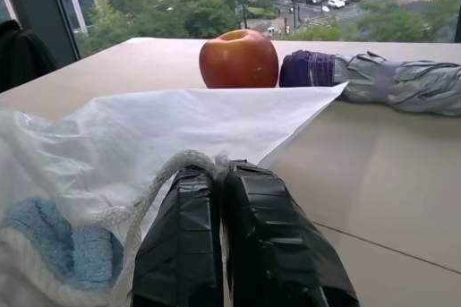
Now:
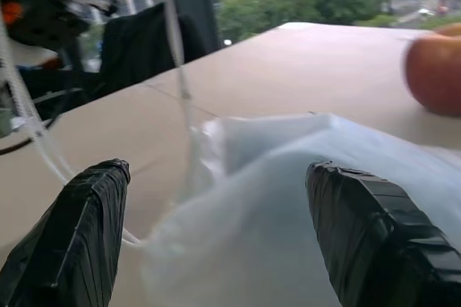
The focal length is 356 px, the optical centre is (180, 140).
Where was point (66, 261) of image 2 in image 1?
on the gripper
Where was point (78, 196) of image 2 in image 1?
on the gripper
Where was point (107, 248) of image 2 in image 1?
on the gripper
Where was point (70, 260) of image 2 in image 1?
on the gripper
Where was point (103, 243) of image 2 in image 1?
on the gripper
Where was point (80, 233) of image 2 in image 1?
on the gripper
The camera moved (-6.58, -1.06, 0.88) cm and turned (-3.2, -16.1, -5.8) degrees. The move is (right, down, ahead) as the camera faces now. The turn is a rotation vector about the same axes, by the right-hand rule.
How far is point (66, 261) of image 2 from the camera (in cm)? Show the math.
In image 1: it moves with the camera, so can't triangulate
Depth by eye ≈ 6.0 cm
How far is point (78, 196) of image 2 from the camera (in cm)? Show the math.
In image 1: it moves with the camera, so can't triangulate
Depth by eye ≈ 7.3 cm
